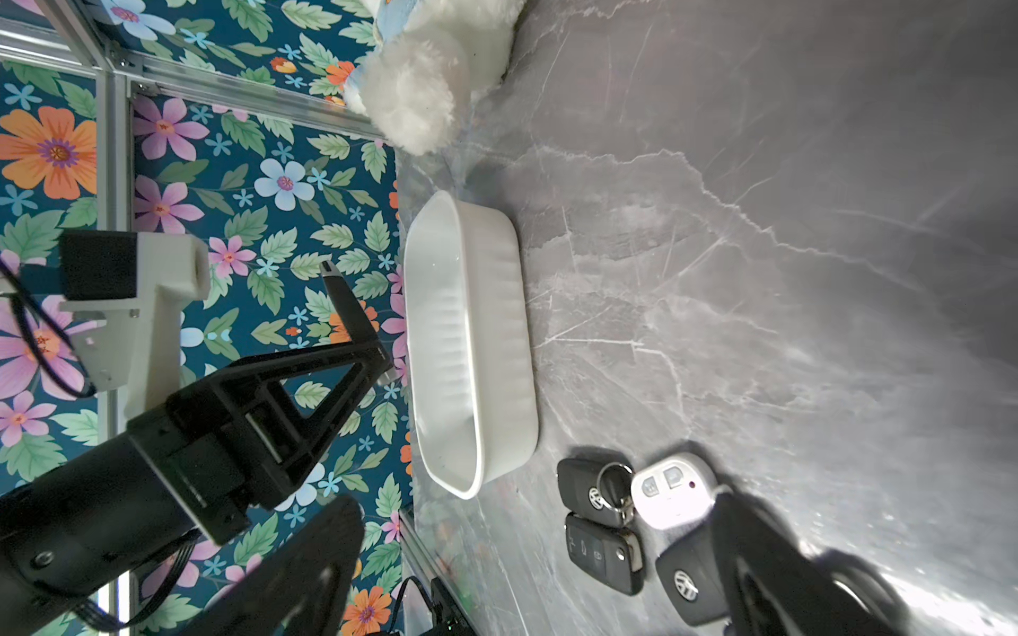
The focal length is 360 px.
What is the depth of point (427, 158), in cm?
50.9
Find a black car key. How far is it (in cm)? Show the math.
Location: (606, 553)
Endpoints: (596, 579), (611, 528)
Span in pixels = sqrt((611 - 596)**2 + (579 - 528)**2) = 53 px
Actual span ~ 3.5 cm
Depth = focal length * actual span / span in pixels = 360 * 3.5 / 53 = 23.8 cm
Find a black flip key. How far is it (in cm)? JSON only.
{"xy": [687, 566], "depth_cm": 18.0}
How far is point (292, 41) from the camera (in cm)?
51.7
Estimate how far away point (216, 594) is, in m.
0.590
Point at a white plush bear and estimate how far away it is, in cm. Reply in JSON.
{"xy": [440, 60], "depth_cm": 22.9}
